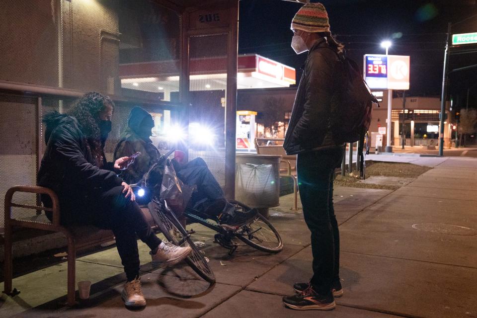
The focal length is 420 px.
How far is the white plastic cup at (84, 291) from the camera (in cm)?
322.5
